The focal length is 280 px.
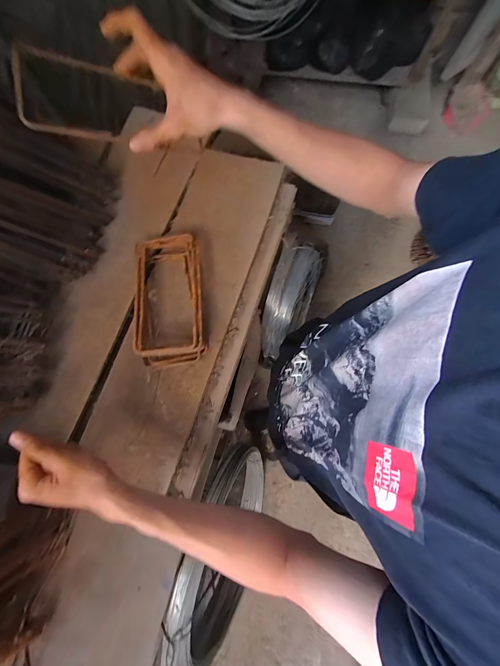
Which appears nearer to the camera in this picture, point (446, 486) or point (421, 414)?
point (446, 486)

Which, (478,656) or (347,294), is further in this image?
(347,294)

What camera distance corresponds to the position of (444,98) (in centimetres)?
170.6

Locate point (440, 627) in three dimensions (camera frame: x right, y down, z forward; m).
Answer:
(0.111, 0.172, 0.161)

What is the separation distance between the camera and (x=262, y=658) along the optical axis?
1.30 meters

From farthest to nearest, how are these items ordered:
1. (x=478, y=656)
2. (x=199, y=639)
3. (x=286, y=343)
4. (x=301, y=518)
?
1. (x=301, y=518)
2. (x=199, y=639)
3. (x=286, y=343)
4. (x=478, y=656)

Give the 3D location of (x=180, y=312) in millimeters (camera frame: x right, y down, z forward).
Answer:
(-121, -35, 483)

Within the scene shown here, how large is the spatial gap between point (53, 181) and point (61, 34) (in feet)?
2.49

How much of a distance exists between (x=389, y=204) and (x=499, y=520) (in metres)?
0.38

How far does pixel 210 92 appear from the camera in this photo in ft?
0.99

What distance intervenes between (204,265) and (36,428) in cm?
37.4

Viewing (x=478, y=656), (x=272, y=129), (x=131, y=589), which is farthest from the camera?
(x=131, y=589)

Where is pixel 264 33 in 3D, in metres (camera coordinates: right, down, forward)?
(0.071, -1.505, 1.385)

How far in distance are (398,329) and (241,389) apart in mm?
397

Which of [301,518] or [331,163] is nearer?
[331,163]

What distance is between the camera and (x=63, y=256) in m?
0.45

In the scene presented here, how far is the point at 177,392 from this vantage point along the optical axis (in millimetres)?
450

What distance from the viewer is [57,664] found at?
384 millimetres

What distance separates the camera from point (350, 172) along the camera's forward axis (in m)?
0.37

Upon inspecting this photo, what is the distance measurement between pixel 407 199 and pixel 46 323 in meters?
0.59

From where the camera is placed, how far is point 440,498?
171 millimetres

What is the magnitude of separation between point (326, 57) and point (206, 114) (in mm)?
1893

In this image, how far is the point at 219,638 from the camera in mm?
926
